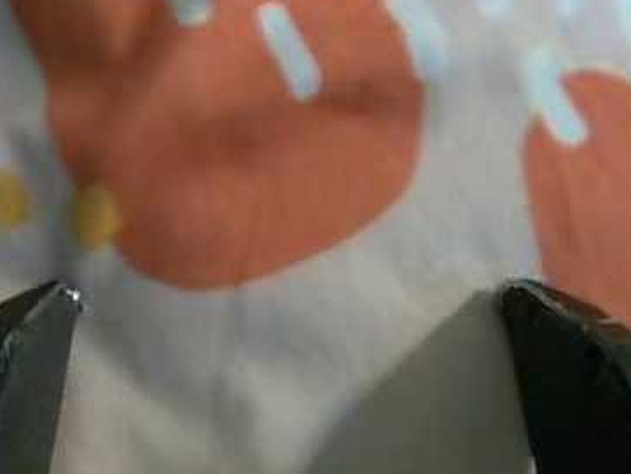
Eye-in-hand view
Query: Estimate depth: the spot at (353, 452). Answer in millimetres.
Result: 108
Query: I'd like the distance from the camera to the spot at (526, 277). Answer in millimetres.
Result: 112
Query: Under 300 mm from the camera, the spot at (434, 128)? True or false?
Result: True
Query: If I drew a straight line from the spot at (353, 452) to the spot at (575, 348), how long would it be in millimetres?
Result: 36
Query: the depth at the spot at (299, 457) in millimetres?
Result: 106
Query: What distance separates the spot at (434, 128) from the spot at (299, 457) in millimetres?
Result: 54
